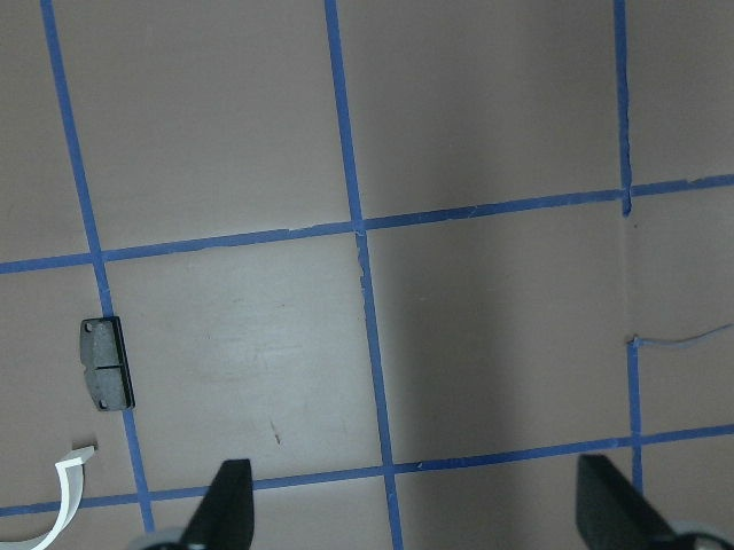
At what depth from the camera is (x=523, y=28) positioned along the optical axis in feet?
1.488

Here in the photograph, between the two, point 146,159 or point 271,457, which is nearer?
point 146,159

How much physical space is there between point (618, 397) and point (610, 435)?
0.040 metres

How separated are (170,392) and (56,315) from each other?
12.5cm

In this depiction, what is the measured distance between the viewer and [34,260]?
0.483 meters

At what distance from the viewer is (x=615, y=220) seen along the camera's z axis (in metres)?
0.481

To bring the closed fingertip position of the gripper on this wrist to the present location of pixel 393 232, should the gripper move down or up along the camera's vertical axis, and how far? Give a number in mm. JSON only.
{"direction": "up", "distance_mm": 98}

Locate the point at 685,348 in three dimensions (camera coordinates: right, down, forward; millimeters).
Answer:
(297, 68, 500)

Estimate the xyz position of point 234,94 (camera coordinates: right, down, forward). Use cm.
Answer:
(-11.7, -15.8, 46.0)

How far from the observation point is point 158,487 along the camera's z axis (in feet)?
1.704

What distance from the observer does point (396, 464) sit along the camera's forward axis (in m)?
0.517

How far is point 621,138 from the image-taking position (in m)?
0.469

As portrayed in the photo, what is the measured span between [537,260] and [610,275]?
2.74 inches

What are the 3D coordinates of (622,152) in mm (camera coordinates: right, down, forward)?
(223, -110, 471)

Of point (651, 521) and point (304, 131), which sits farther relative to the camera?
point (304, 131)

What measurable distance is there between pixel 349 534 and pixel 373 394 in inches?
5.83

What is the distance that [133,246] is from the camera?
1.578 ft

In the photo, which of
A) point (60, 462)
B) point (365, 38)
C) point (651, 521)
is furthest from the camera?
point (60, 462)

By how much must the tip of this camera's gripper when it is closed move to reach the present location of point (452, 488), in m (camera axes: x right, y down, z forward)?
(0.068, 0.150, 0.361)

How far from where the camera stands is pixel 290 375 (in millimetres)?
502

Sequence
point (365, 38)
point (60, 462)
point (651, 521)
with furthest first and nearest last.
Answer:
point (60, 462) > point (365, 38) > point (651, 521)

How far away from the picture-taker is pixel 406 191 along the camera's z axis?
475 mm

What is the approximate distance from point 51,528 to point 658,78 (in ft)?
2.336

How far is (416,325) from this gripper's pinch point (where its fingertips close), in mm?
336

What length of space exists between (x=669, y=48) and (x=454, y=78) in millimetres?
187

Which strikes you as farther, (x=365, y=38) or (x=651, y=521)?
(x=365, y=38)

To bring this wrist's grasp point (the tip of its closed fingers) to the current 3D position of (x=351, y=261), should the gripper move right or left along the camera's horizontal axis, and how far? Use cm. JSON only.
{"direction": "left", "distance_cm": 2.9}
